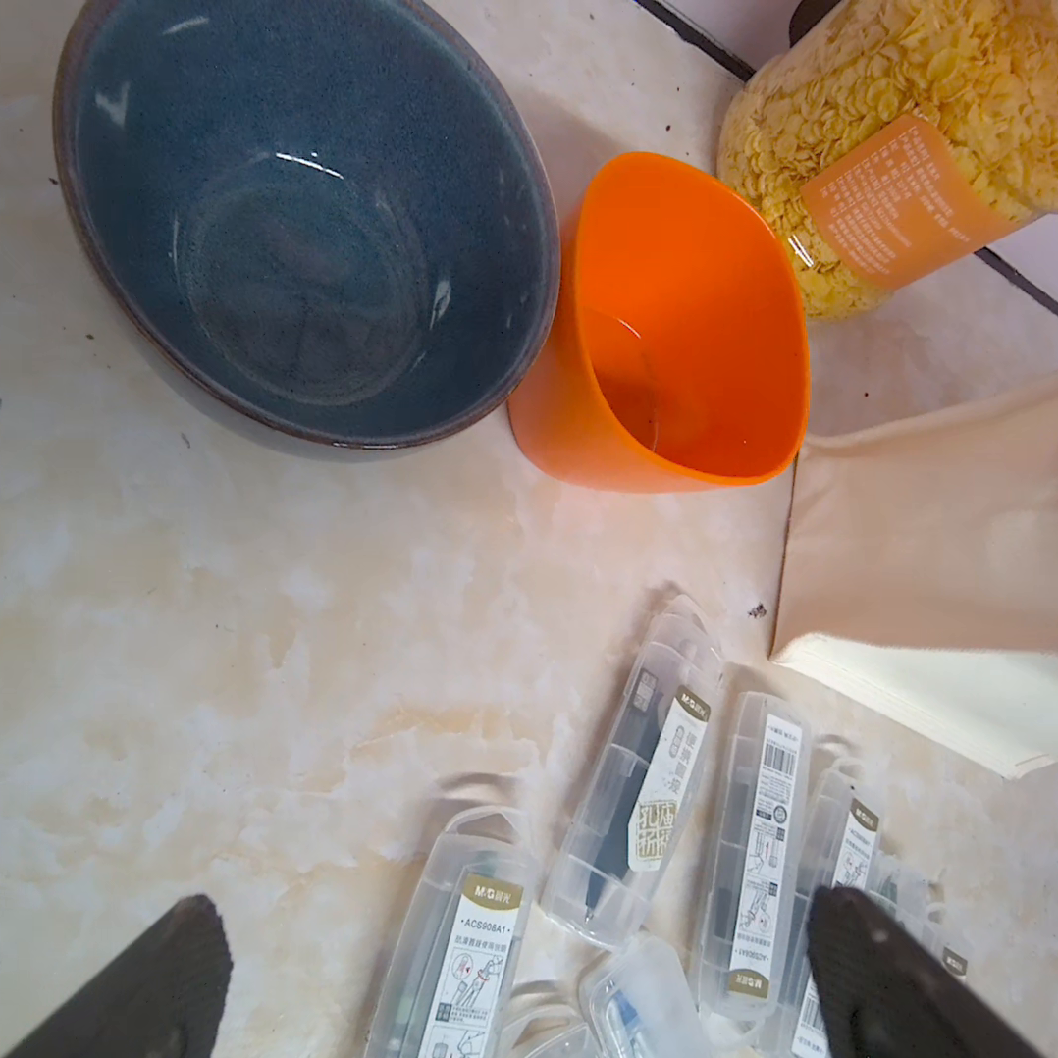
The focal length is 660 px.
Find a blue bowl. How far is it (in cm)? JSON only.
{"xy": [303, 182], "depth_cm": 23.3}
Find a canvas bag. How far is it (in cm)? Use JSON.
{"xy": [1049, 582], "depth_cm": 23.0}
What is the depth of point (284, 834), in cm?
21.7
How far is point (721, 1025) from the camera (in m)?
0.295
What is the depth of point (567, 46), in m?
0.320
